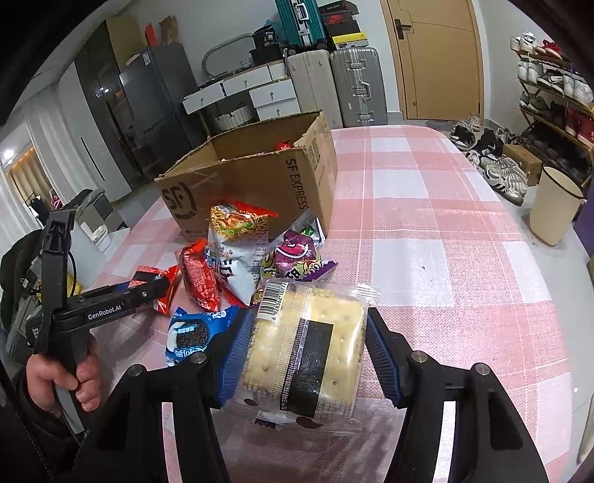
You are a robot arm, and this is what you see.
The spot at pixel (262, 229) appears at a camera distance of twenty-one centimetres.
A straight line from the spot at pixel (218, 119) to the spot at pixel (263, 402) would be two hundred forty centimetres long.
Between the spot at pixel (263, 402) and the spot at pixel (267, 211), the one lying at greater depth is the spot at pixel (267, 211).
